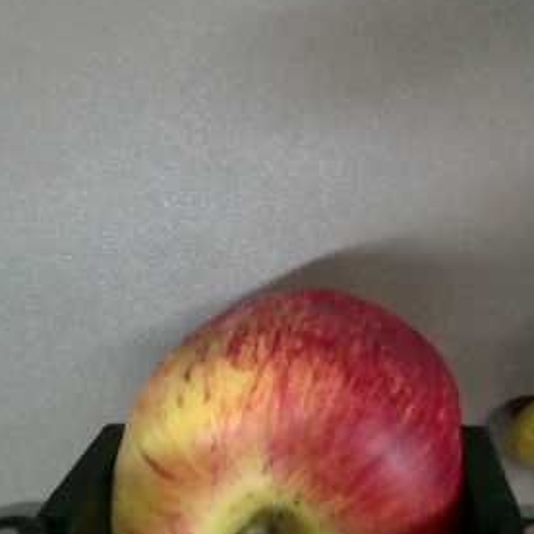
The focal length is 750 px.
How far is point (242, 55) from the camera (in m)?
0.186
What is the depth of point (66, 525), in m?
0.120
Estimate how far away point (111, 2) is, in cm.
18.8
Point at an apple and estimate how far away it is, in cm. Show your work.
Position in the image: (289, 463)
Opposite edges: (115, 472), (461, 472)
Apparent span = 461 - 115 = 346 px
Actual span ≈ 6.1 cm
Depth = focal length × actual span / apparent span = 750 × 6.1 / 346 = 13.2 cm
